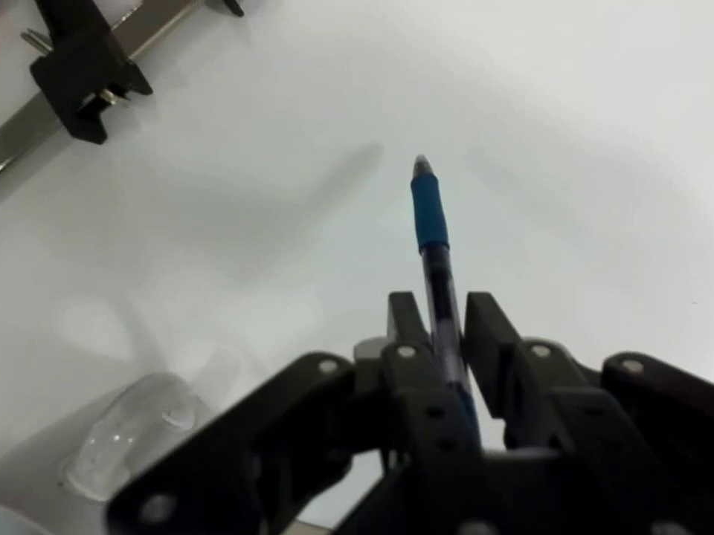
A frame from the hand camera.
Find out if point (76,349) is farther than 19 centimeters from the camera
yes
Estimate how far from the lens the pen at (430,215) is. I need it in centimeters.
around 19.4 centimeters
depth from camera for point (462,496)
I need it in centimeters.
around 7.6 centimeters
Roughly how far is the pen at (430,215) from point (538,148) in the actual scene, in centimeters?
around 8.6 centimeters
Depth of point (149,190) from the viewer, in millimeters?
around 274 millimeters
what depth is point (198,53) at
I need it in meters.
around 0.260 meters
